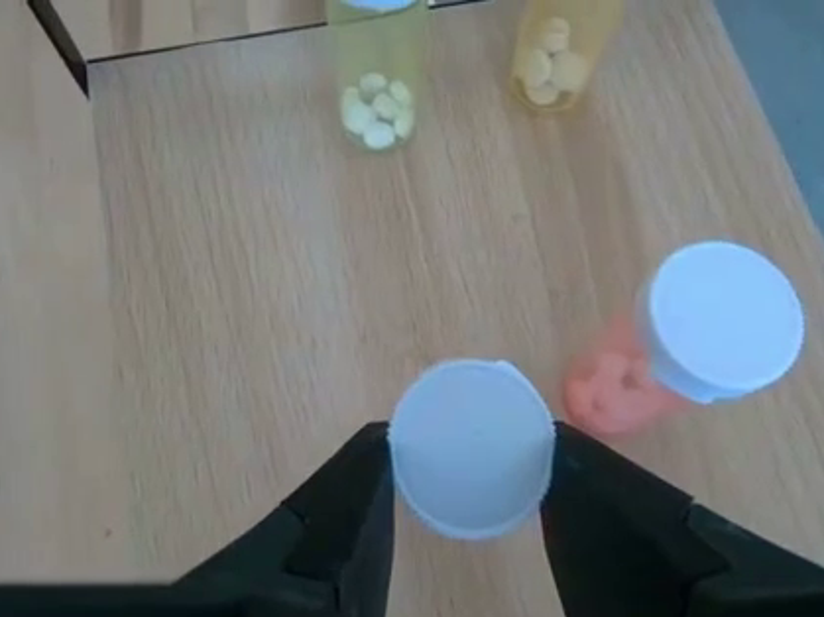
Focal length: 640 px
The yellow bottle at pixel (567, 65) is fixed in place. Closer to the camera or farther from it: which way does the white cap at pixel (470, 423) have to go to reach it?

farther

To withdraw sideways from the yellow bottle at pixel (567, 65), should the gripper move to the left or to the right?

left

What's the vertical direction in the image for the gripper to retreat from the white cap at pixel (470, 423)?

down

